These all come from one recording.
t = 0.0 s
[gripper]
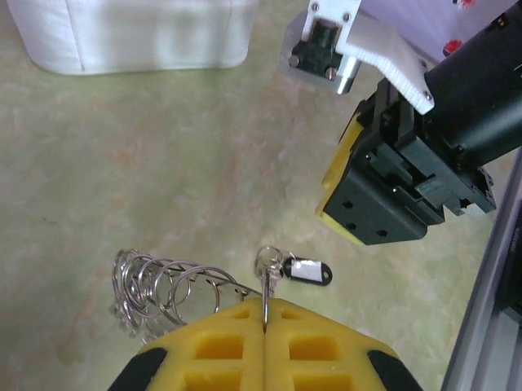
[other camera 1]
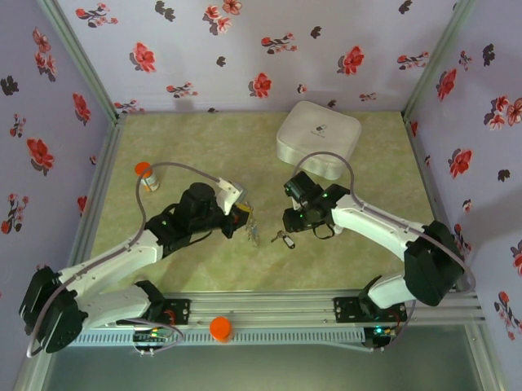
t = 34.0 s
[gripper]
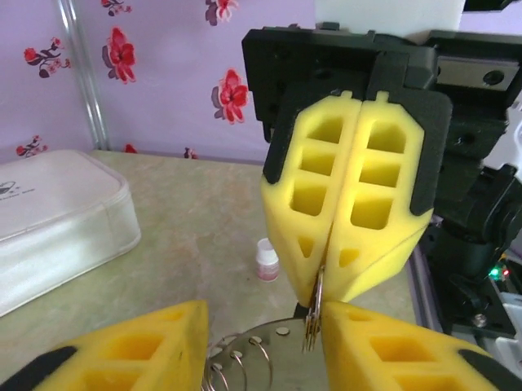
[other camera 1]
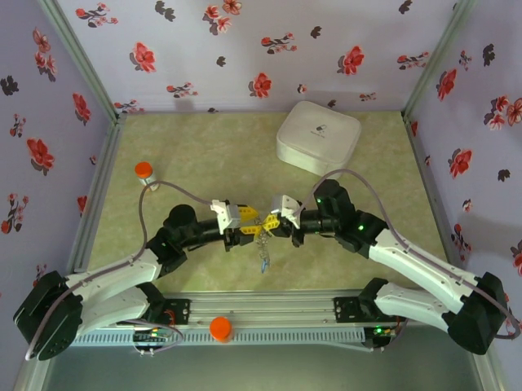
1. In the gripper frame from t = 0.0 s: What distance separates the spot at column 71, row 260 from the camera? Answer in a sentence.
Its depth is about 246mm.
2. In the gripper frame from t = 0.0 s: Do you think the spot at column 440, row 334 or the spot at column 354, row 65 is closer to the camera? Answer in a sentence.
That's the spot at column 354, row 65.
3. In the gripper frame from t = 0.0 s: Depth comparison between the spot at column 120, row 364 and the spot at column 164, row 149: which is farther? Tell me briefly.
The spot at column 164, row 149.
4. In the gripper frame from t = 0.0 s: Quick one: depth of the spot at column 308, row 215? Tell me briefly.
Close to 326mm.
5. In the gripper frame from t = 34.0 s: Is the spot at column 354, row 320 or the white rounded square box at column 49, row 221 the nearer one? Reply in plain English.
The spot at column 354, row 320, by the look of it.
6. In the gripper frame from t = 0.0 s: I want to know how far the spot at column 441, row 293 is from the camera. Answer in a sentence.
Its depth is about 320mm.
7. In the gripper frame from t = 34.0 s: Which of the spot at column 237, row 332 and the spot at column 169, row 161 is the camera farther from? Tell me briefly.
The spot at column 169, row 161, I'd say.
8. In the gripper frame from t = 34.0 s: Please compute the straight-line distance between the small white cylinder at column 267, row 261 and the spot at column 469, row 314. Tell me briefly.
Around 230mm, point to point.
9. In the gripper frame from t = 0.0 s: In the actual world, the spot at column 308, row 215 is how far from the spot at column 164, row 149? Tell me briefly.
159mm
